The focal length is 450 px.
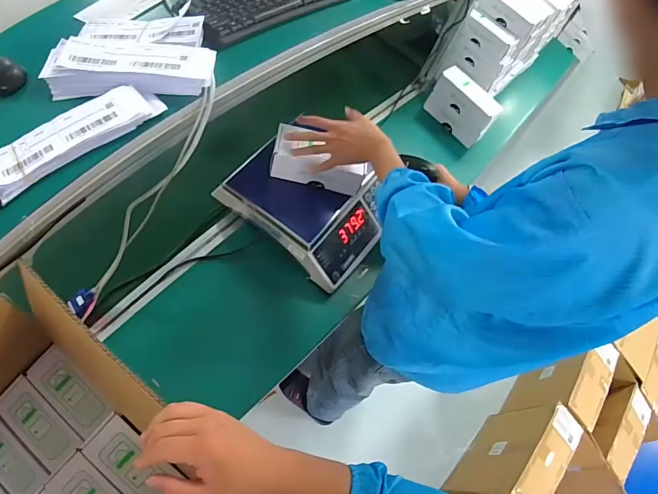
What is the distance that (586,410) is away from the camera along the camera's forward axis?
4.196 ft

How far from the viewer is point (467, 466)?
145.4 centimetres

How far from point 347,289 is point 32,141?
662mm

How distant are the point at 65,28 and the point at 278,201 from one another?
1.678ft

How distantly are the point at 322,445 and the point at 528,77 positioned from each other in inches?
61.38

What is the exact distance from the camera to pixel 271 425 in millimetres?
1722

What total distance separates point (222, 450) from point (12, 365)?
0.448 meters

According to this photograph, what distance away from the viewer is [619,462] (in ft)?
4.071

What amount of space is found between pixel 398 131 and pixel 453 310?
64.5 centimetres

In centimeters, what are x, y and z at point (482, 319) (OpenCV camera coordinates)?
(22.2, 9.2, 60.5)

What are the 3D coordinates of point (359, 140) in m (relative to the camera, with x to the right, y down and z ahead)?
(0.060, -0.188, 0.773)

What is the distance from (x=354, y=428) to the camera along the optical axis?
1452 mm

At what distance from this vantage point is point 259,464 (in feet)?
1.280

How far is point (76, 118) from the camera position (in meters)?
0.481

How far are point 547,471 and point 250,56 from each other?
1.396 m

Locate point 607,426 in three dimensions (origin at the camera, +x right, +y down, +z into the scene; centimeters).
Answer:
(105.0, 55.2, 128.8)

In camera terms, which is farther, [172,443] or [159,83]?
[159,83]

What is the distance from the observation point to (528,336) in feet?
1.816

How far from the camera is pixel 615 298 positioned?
0.381 metres
